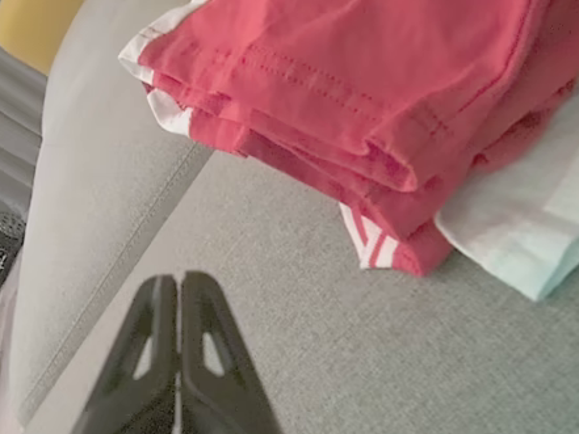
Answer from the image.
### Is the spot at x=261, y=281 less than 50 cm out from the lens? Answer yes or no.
yes

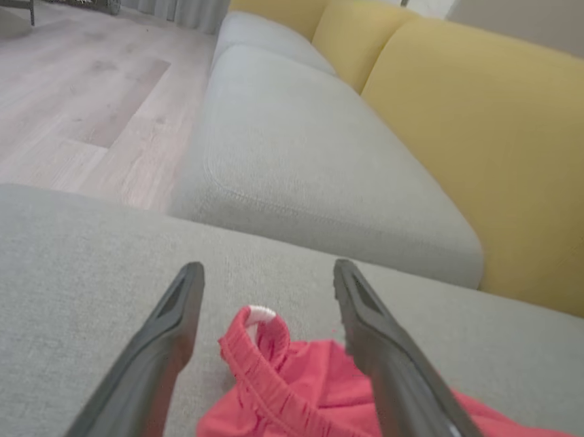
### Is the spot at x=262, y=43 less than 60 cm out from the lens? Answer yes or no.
no

